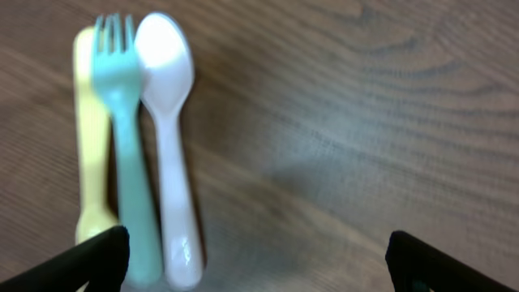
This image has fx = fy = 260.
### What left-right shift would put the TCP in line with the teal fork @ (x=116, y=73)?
left 3.0 inches

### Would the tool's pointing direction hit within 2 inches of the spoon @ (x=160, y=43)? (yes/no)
no

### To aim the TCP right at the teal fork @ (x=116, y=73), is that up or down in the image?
up

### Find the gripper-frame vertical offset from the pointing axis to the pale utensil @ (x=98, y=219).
down 1.3 inches

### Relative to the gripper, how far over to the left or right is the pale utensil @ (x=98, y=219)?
left 3.7 inches

